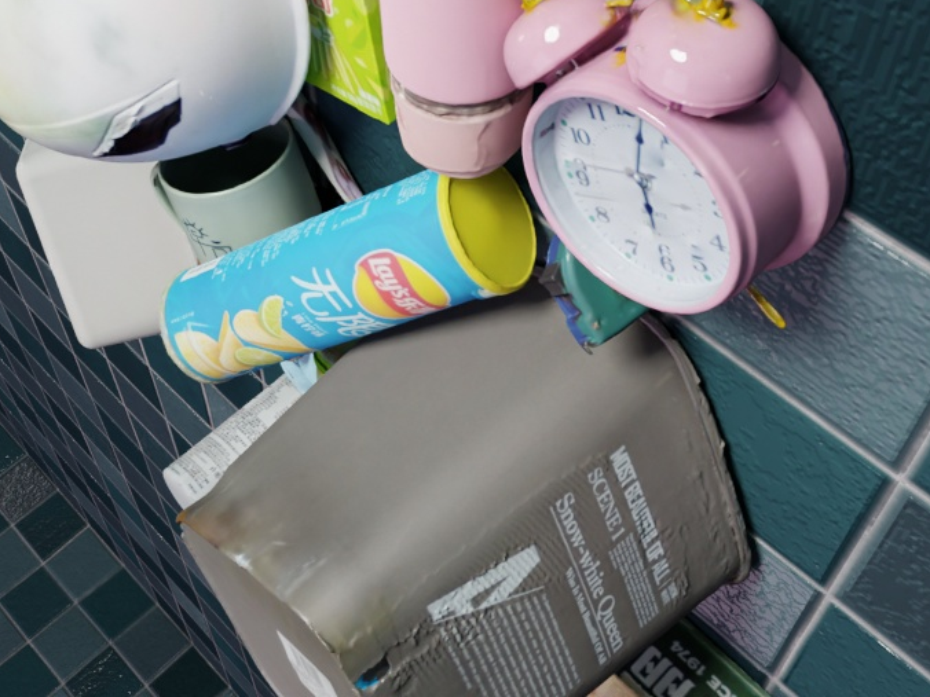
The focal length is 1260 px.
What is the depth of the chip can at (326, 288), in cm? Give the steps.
Edges: (162, 328), (532, 214)
True size across the line of sight ≈ 20.3 cm
Size in the image = √((532 − 162)² + (328 − 214)²) = 387 px
Depth = focal length × true size / size in the image = 1260 × 20.3 / 387 = 66.1 cm
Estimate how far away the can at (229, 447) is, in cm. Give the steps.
Edges: (171, 493), (297, 390)
True size across the line of sight ≈ 12.9 cm
Size in the image = √((297 − 171)² + (493 − 390)²) = 163 px
Depth = focal length × true size / size in the image = 1260 × 12.9 / 163 = 99.7 cm
